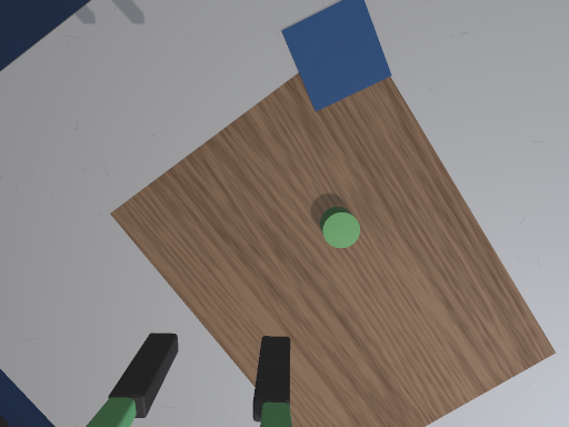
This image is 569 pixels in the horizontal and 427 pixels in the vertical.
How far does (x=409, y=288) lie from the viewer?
0.418 metres

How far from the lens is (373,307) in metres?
0.423

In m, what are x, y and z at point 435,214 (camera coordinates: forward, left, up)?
(0.398, -0.178, -0.001)

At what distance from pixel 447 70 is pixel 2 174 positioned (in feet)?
1.678

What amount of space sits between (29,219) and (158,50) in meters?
0.249

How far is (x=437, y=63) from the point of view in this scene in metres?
0.363

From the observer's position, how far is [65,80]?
366mm

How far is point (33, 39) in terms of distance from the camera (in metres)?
1.097

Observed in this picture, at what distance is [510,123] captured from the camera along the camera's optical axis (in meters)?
0.377

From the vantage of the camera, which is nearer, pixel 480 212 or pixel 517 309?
pixel 480 212

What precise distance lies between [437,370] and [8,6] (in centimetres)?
152.5

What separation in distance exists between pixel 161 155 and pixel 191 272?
5.69 inches

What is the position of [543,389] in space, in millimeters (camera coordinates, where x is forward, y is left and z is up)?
(450, -346, -235)

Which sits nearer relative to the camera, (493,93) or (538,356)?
(493,93)

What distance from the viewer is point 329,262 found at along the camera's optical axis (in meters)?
0.411

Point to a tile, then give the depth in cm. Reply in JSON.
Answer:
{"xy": [337, 52], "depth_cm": 35.8}

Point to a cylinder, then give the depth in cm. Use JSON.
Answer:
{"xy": [339, 227], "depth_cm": 36.8}

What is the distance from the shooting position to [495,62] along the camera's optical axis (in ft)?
1.191
